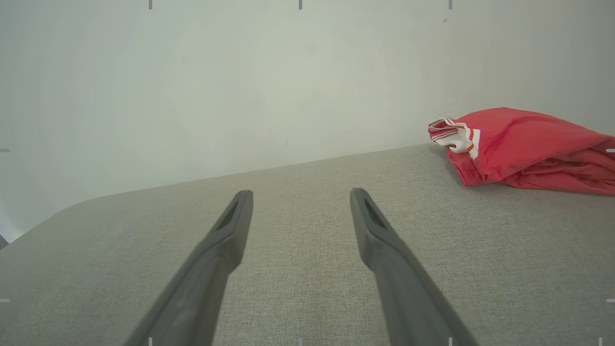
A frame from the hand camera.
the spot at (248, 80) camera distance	60.3 cm
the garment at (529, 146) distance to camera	25.5 cm
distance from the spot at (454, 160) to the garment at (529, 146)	7.9 cm
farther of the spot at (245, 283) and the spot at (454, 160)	the spot at (454, 160)
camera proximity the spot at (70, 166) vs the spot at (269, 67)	the spot at (269, 67)
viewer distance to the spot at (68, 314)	21.9 cm
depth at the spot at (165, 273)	24.3 cm
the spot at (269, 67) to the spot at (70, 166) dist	68.5 cm
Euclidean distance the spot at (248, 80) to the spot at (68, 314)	53.1 cm
